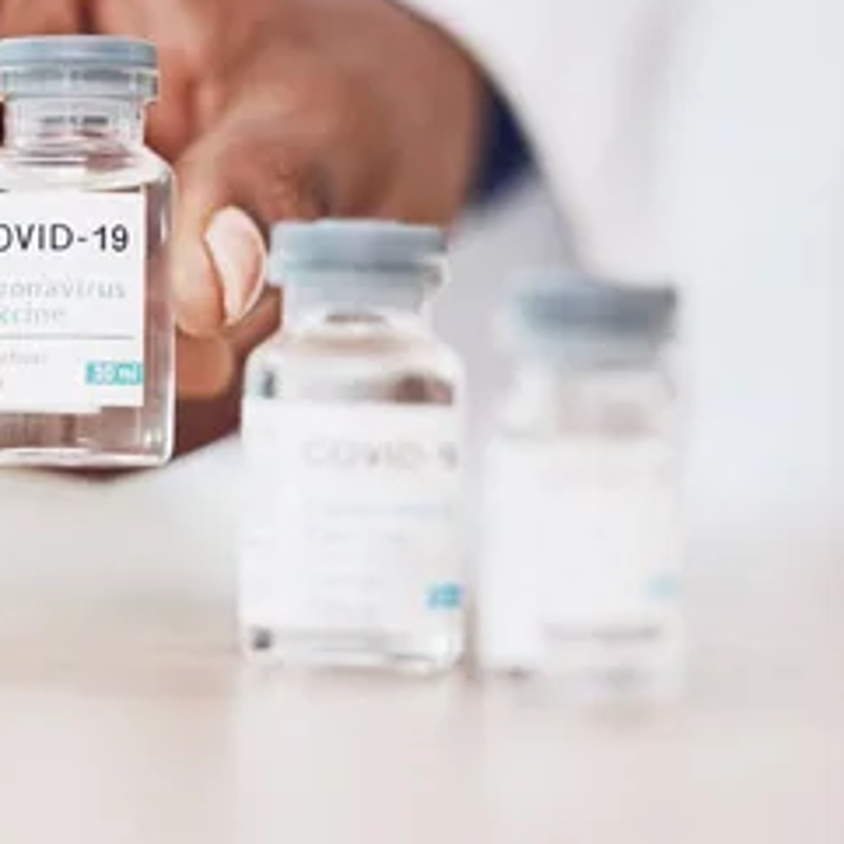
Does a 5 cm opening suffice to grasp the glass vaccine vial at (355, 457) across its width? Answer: Yes.
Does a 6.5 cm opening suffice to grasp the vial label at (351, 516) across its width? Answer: Yes.
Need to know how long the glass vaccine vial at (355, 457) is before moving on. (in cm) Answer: Roughly 5.1 cm.
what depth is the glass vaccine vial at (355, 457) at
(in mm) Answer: Roughly 498 mm.
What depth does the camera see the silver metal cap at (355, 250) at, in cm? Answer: 50.7 cm from the camera.
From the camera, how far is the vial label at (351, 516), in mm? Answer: I'd say 498 mm.
